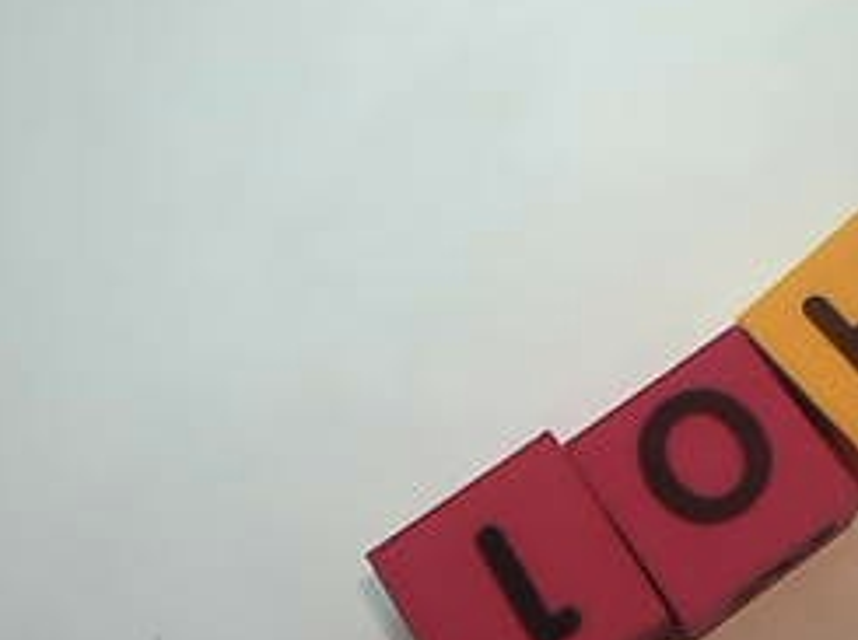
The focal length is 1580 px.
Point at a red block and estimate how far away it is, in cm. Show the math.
Position in the image: (712, 470)
Edges: (648, 389), (778, 572)
Span in pixels = sqrt((778 - 648)**2 + (572 - 389)**2) = 224 px
Physical span ~ 5.2 cm
Depth = focal length * physical span / span in pixels = 1580 * 5.2 / 224 = 36.7 cm
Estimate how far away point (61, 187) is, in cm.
46.9
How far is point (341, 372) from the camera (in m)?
0.443
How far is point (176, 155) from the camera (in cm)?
47.0
